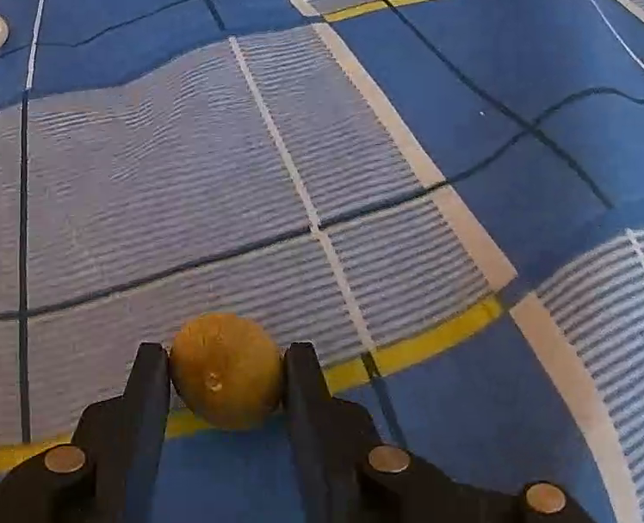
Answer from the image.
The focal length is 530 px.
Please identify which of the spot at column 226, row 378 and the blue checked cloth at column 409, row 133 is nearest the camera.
The spot at column 226, row 378.

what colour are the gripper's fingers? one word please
black

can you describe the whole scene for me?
a dark two-fingered gripper is positioned around a round, orange-brown object that looks like a fruit. underneath is a slightly wrinkled fabric with a blue, white and yellow checked pattern, including striped patches and dark lines.

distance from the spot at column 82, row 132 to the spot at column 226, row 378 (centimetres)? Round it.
13 cm.

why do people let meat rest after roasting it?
resting helps the meat hold on to its juices when you cut it.

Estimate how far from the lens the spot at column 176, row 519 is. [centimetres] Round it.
11 cm.

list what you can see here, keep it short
a round orange-brown object, gripper fingers, patterned cloth

